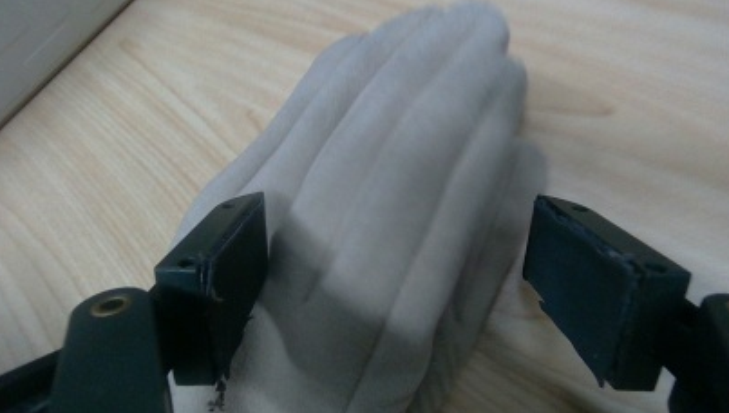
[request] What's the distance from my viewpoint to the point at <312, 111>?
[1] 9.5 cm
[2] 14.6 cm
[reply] 2
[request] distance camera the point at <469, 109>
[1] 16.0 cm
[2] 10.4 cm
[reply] 2
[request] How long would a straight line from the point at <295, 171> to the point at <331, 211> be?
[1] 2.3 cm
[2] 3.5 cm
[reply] 2
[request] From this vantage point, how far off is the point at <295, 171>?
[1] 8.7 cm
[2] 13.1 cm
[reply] 2
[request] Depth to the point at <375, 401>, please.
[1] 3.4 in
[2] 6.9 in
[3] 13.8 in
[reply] 1
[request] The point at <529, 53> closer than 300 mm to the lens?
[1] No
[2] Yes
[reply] 2
